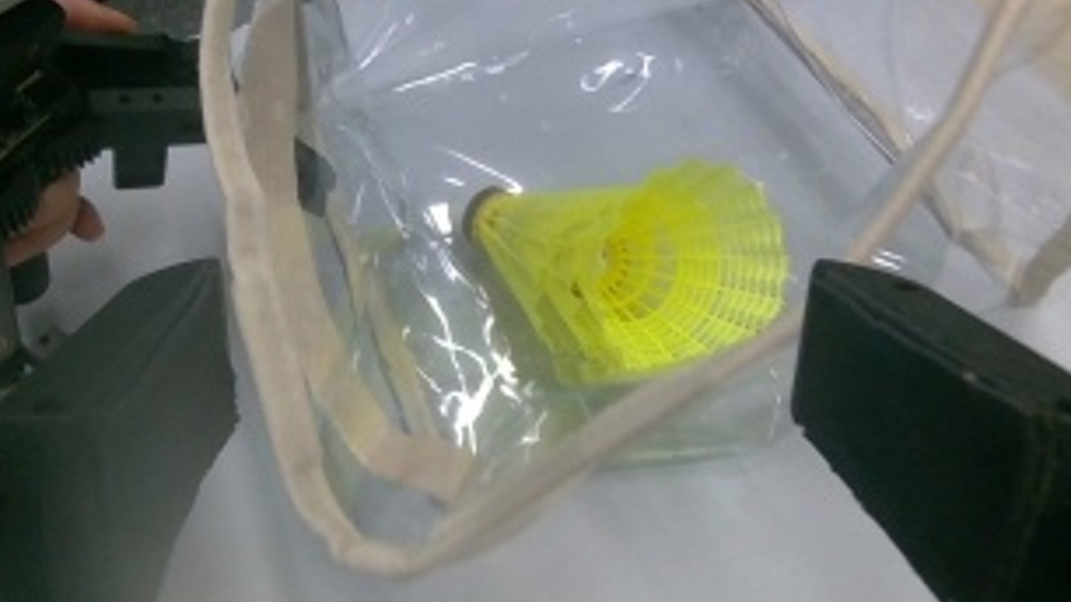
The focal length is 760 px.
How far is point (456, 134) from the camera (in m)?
0.360
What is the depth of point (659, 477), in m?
0.270
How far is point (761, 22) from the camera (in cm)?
38.3
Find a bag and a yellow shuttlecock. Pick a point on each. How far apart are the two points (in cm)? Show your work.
Bag: at (572, 106), depth: about 36.4 cm
Yellow shuttlecock: at (642, 267), depth: about 24.7 cm
Gap in the image plane: about 7.5 cm
Depth gap = 36.4 - 24.7 = 11.7 cm
Straight-line distance = sqrt(gap in the image plane^2 + depth gap^2) = sqrt(7.5^2 + 11.7^2) = 13.9 cm
